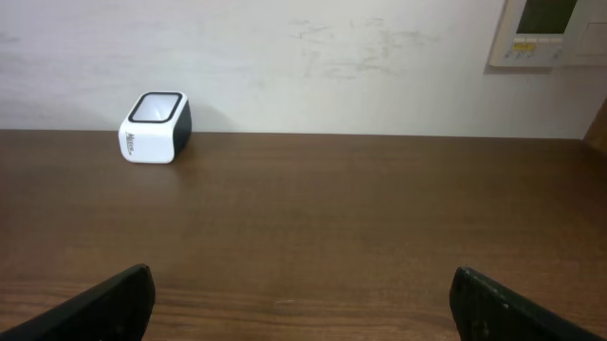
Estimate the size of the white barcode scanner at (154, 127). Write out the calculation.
Actual span ≈ 11.7 cm
Edges: (120, 127), (191, 127)
Span in the image = 191 - 120 = 71 px
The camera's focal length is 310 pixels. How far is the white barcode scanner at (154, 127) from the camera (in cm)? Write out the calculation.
Depth = focal length · actual span / span in the image = 310 · 11.7 / 71 = 51.1 cm
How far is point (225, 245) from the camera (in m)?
0.348
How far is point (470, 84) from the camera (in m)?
0.580
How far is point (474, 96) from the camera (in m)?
0.590
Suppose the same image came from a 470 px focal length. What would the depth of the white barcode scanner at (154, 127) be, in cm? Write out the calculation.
Depth = focal length · actual span / span in the image = 470 · 11.7 / 71 = 77.5 cm
